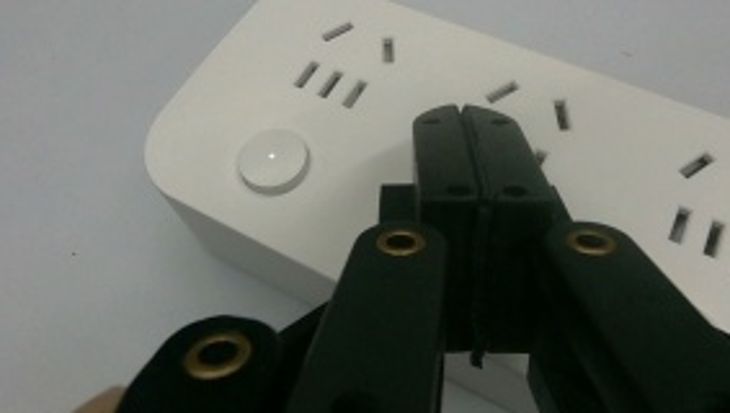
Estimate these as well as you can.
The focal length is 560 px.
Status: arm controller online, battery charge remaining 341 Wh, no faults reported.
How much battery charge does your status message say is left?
The status message says 341 Wh of battery charge is left.
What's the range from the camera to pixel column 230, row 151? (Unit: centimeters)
12.5 centimeters.
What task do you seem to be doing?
I seem to be reaching towards a white power strip, perhaps to press something on it.
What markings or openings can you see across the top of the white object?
Its top has groups of small, dark, narrow slots set at different angles.
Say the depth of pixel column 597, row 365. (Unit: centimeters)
6.1 centimeters.
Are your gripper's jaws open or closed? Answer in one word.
Closed
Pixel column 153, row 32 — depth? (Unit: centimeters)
18.9 centimeters.
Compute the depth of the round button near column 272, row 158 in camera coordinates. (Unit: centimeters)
12.1 centimeters.
